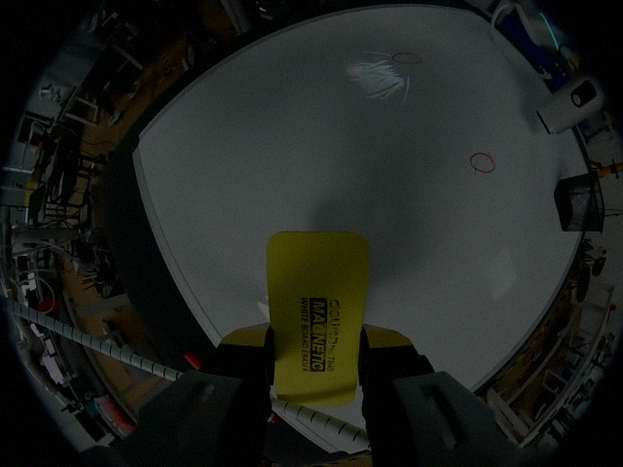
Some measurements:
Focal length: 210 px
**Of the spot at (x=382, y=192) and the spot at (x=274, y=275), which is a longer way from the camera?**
The spot at (x=382, y=192)

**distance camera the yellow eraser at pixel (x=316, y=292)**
About 0.090 meters

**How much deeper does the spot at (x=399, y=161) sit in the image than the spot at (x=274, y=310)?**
About 0.081 meters

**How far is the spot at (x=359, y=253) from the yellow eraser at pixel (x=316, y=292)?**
About 0.026 meters

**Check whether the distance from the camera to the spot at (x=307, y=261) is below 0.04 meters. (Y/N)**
N

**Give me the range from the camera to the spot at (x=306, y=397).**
About 0.089 meters

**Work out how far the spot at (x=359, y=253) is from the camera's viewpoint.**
About 0.091 meters

